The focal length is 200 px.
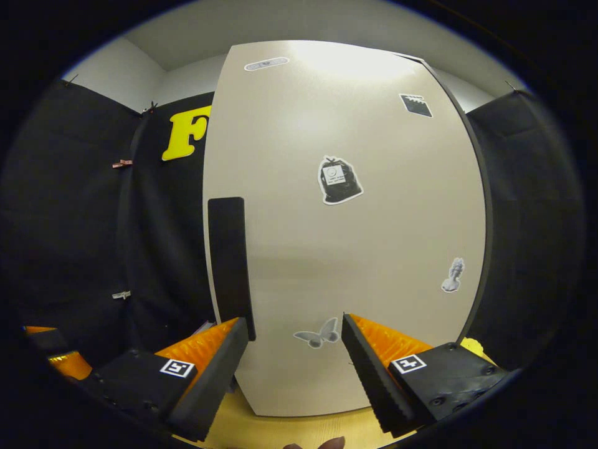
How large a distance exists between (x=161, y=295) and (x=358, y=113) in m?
0.938

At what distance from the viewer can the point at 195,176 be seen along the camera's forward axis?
0.696 m

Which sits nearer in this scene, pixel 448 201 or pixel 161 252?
pixel 448 201

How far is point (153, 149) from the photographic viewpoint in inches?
26.73

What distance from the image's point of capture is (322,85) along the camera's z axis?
0.191 metres

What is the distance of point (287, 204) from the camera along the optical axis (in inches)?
7.39

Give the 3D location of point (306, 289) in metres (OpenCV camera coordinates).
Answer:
(0.007, 0.071, 0.184)

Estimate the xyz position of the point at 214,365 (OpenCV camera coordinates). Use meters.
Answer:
(-0.042, 0.081, 0.071)

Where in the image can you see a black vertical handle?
[230, 268]

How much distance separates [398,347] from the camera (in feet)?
0.272

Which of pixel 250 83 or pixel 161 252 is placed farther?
pixel 161 252

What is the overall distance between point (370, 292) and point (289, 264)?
0.293 feet

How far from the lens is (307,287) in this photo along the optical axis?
18.4cm

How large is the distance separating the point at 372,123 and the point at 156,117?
104.3 centimetres

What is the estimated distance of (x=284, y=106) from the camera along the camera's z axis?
0.192m

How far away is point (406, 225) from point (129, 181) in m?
1.014

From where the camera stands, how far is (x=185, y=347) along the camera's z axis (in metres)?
0.083

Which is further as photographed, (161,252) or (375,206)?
(161,252)
